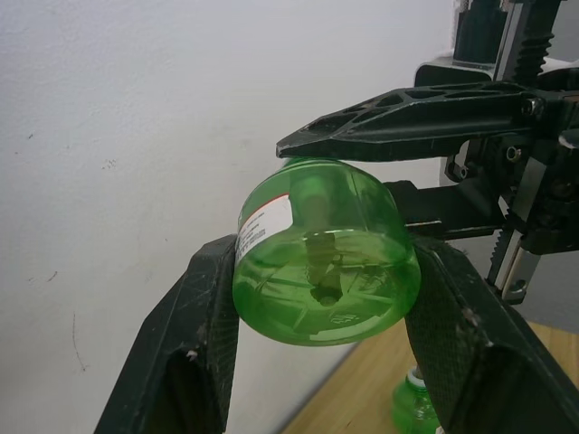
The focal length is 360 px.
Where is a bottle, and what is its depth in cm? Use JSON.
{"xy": [327, 275], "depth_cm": 7.4}
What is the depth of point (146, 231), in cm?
19.7
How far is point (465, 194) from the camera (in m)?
0.128
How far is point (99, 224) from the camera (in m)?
0.177
